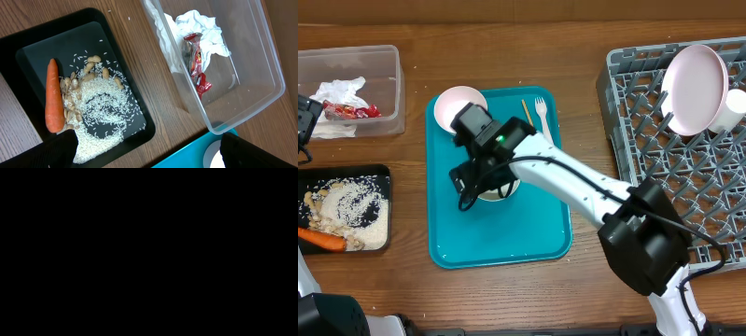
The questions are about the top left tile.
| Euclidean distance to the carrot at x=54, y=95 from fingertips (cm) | 24.6 |
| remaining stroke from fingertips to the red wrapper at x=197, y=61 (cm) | 22.4 |
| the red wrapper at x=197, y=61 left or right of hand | right |
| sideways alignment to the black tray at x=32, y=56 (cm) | left by 21.8 |
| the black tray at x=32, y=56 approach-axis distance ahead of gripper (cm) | 20.3 |
